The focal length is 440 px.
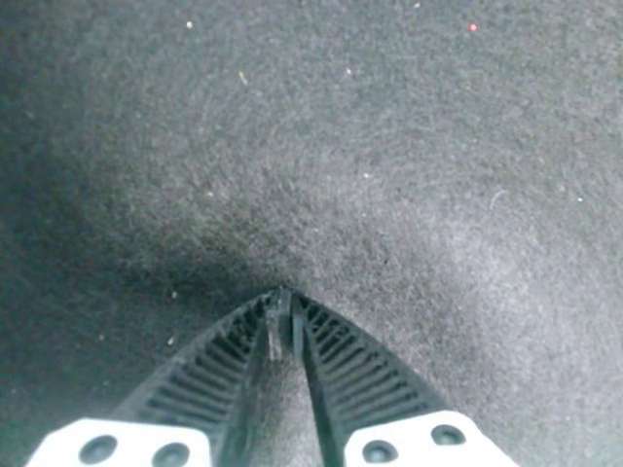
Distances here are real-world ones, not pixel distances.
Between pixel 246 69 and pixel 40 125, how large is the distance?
0.190ft

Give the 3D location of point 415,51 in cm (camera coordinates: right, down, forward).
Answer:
(3.2, -5.2, 13.1)

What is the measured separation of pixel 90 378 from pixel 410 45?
5.31 inches

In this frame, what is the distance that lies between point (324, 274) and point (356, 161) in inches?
1.43

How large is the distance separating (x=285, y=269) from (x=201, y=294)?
26 mm

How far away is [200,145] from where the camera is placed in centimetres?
12.8

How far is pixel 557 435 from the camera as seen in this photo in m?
0.149

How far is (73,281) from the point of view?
126mm

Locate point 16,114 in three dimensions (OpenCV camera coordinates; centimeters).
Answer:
(-7.8, -3.0, 11.8)

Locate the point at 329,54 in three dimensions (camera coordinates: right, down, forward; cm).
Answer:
(0.6, -5.0, 12.8)

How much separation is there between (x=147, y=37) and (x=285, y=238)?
0.068 meters

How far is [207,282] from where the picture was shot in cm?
13.2

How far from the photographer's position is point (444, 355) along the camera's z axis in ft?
0.477

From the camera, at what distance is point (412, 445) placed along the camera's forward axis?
0.083 meters

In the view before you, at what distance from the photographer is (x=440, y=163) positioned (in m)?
0.138

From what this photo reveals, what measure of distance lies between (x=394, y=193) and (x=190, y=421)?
8.5cm

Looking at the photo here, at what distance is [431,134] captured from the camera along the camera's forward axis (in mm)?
136

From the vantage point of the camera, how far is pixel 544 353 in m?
0.148
